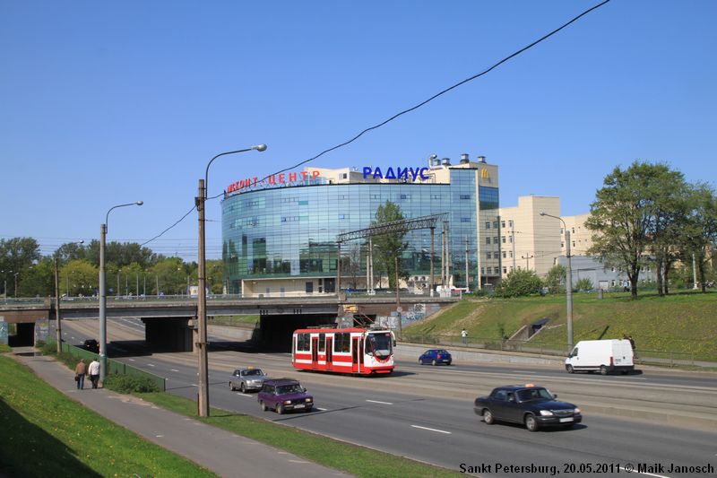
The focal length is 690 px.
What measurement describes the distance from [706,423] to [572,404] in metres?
4.72

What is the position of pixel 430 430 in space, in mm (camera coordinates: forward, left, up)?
(23000, -2417, -6395)

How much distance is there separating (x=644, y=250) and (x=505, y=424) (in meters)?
47.8

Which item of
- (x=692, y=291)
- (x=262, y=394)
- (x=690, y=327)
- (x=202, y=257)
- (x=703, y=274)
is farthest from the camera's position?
(x=692, y=291)

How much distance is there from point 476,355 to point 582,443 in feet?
140

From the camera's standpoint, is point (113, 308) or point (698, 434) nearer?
point (698, 434)

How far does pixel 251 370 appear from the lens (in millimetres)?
41156

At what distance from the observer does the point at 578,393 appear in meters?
31.0

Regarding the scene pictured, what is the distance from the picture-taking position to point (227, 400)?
3528 centimetres

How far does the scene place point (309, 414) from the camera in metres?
28.5

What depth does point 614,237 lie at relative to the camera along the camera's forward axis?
6381 cm

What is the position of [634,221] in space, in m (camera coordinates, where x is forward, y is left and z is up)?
(63.97, -25.68, 1.67)

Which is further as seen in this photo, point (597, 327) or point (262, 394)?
point (597, 327)

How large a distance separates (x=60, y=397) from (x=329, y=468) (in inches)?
764

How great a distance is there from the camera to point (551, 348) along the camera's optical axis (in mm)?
56094

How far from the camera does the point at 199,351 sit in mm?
25906

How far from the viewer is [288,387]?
30.1 metres

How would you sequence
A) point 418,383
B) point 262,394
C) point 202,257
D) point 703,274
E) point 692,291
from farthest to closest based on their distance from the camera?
point 692,291, point 703,274, point 418,383, point 262,394, point 202,257

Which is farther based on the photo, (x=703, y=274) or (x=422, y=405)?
(x=703, y=274)

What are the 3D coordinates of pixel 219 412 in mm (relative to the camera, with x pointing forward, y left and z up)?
(28266, 5737, -7158)

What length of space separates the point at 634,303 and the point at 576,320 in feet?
17.1

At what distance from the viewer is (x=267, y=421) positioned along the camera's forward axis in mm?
26344

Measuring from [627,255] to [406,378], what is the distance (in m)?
30.9
